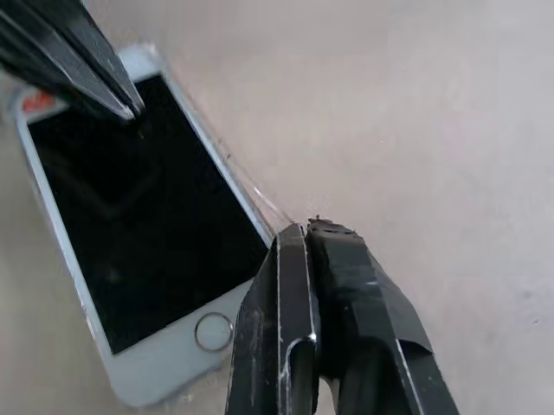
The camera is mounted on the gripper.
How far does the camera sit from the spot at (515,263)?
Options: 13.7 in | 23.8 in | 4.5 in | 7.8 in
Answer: 4.5 in
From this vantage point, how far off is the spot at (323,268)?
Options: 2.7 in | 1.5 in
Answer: 2.7 in
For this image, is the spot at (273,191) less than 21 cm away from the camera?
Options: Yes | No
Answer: Yes
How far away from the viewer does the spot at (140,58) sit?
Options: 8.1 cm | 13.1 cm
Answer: 13.1 cm
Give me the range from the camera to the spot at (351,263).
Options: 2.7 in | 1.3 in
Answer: 2.7 in
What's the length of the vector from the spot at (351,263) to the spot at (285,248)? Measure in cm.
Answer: 1.4 cm
